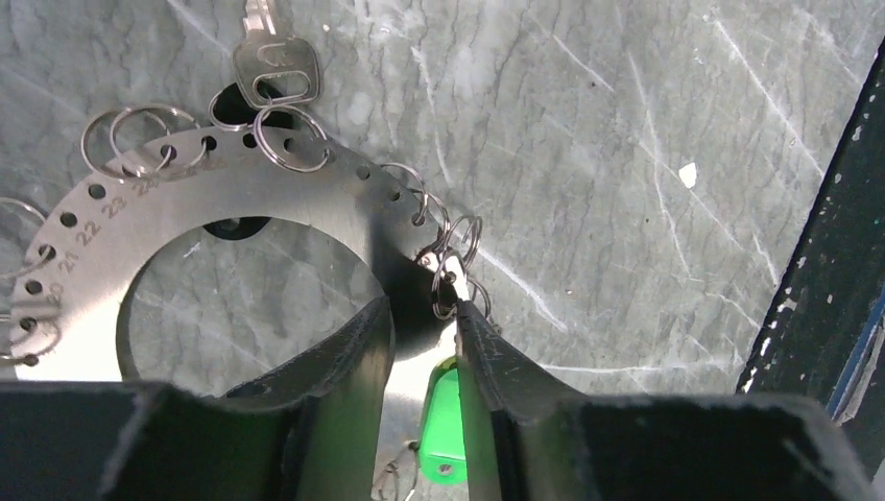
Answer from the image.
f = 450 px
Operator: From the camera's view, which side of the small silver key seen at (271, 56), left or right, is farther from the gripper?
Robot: Left.
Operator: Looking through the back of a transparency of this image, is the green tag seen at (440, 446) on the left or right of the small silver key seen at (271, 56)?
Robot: Left.
